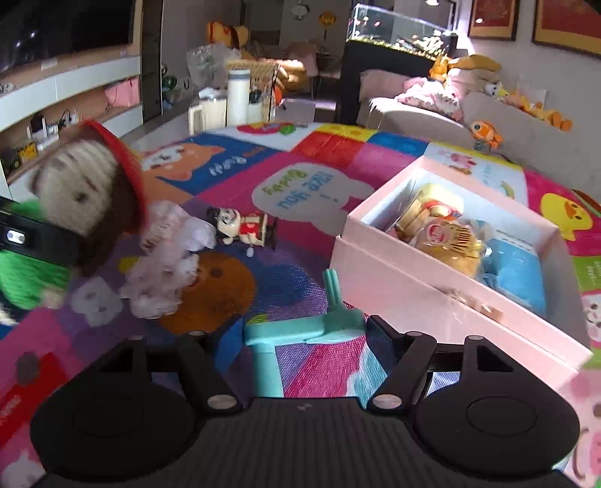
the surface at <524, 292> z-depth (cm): 18
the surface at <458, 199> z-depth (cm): 28
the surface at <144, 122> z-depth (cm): 224
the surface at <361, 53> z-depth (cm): 181
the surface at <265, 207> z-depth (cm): 29
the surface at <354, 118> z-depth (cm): 207
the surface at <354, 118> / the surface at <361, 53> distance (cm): 58
